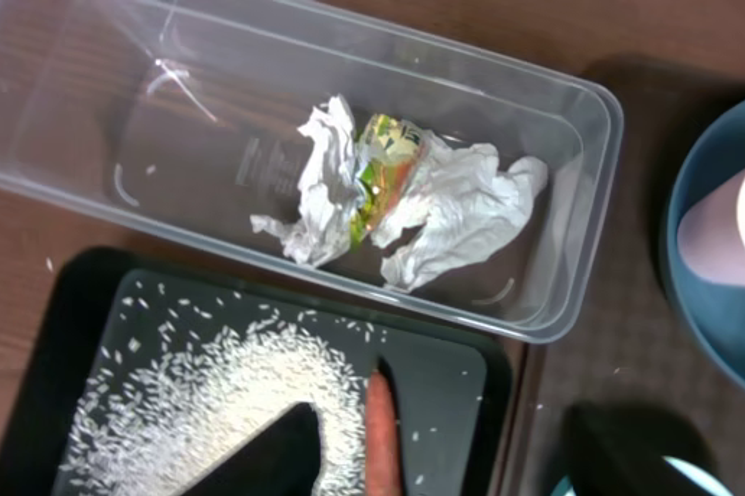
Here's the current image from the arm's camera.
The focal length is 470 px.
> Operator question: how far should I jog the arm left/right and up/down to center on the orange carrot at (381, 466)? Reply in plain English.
3 centimeters to the left and 16 centimeters down, then it's aligned.
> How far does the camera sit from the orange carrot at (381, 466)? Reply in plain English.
I'd say 28 centimeters.
